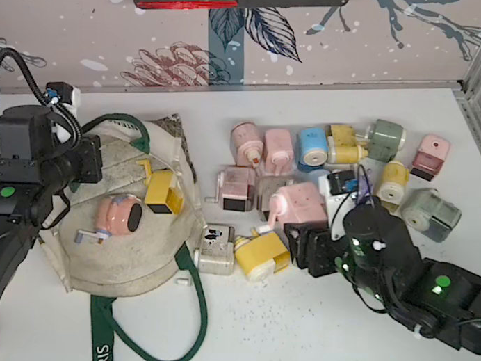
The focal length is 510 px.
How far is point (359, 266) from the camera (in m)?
0.617
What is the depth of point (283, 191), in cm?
78.7
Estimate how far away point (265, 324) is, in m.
0.873
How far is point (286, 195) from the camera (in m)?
0.782
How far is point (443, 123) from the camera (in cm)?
118.2
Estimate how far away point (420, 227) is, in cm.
96.5
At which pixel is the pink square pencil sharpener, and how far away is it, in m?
(431, 154), 1.024 m
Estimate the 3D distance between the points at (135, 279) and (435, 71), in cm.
87.6
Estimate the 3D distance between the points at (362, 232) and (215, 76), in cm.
73.4
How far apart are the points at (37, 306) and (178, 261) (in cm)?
26.2
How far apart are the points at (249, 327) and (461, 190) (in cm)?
53.4
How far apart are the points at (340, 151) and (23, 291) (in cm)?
67.5
